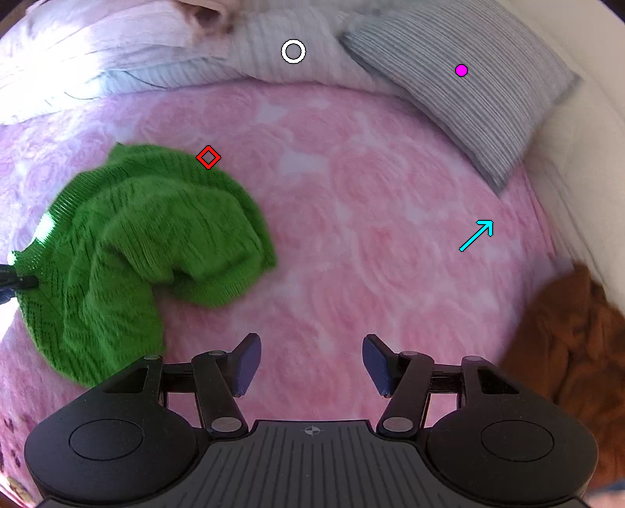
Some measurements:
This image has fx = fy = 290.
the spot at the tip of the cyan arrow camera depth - 0.436 metres
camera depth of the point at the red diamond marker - 0.414 metres
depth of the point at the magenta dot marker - 0.400 metres
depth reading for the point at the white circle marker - 0.443 metres
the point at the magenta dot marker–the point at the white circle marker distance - 0.327 metres
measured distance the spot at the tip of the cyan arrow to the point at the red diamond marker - 0.487 metres
